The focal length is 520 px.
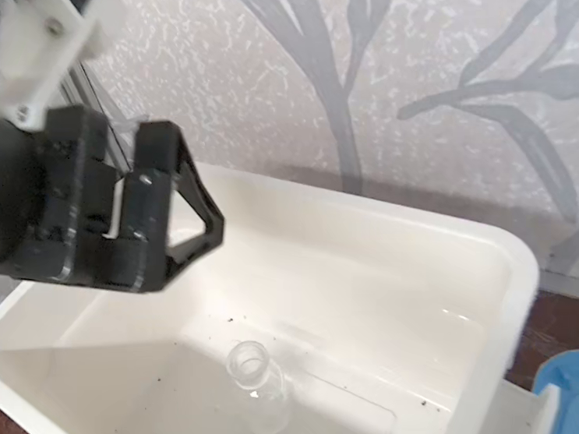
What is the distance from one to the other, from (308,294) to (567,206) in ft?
0.764

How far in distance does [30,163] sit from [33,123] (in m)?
0.018

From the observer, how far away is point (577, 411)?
16.49 inches

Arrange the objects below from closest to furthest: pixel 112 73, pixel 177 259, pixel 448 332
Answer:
pixel 177 259 < pixel 448 332 < pixel 112 73

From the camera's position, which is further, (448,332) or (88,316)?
(88,316)

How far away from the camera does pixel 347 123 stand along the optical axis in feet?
1.829

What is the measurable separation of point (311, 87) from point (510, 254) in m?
0.292

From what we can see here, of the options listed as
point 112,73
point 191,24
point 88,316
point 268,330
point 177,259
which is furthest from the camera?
point 112,73

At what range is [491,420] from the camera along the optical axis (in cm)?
28.7

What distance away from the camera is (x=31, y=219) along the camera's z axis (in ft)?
0.658

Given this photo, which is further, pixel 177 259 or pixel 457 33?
pixel 457 33

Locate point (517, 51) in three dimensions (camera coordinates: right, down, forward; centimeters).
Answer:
(16.5, -11.4, 43.8)

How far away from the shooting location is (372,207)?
365 mm

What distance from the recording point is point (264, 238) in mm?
443

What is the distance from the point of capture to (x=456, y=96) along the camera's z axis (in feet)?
1.584

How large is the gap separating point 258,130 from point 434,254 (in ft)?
1.065

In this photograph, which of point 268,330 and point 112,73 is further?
point 112,73

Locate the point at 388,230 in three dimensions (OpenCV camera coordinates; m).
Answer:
(0.062, 0.010, 0.362)

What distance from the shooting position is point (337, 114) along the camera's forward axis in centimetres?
55.7

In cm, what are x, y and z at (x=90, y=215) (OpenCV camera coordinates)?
(-8.0, 0.0, 19.9)

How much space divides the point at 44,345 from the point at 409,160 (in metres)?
0.375

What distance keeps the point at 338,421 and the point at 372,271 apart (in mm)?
135

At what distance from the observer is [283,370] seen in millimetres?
487
